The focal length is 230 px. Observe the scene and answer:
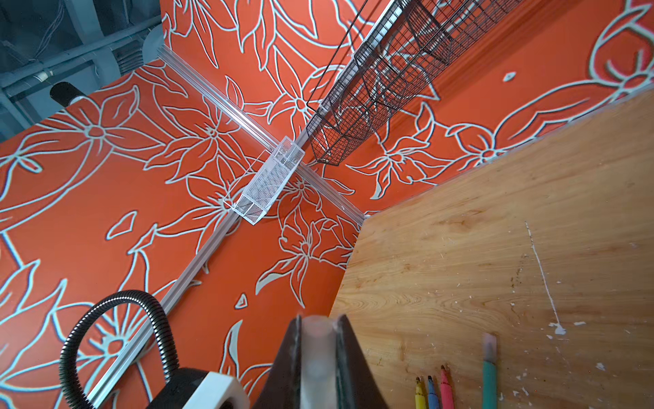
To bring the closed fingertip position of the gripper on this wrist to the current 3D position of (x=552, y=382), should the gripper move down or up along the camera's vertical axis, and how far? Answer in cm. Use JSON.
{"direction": "down", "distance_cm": 14.9}

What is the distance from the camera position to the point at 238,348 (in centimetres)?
63.1

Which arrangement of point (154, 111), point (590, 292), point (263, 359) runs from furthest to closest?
1. point (154, 111)
2. point (263, 359)
3. point (590, 292)

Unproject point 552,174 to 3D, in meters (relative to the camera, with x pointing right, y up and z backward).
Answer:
(0.416, 0.039, -0.408)

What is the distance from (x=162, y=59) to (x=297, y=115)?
1.691 ft

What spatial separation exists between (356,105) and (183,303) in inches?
26.61

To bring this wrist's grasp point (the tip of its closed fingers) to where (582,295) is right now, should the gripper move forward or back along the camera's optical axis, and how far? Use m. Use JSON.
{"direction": "forward", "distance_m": 0.191}

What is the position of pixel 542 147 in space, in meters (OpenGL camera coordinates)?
(0.446, 0.094, -0.456)

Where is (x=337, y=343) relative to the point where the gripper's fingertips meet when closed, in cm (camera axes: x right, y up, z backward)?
(0.7, 0.6, 1.9)

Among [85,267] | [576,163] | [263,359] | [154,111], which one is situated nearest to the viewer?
[576,163]

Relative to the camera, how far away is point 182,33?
0.726 metres

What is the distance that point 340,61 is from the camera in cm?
56.8

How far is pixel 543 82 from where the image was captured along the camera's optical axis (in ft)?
1.437

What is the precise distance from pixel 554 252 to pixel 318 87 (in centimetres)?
59.1

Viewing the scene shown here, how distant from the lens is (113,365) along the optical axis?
492mm

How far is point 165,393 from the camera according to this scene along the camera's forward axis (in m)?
0.132

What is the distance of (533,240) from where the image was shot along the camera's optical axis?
1.215 ft

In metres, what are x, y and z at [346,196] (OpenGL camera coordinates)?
(0.111, 0.006, -0.941)

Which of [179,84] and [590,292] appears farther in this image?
[179,84]

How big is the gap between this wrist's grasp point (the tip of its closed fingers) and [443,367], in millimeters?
391

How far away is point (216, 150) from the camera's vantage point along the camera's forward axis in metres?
0.788

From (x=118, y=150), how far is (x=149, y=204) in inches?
6.68

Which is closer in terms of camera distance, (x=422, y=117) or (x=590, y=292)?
(x=590, y=292)

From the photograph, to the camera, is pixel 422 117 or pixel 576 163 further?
pixel 422 117

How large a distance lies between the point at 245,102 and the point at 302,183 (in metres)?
0.341

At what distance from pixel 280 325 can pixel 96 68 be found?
2.821 metres

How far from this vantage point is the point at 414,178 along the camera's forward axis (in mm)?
726
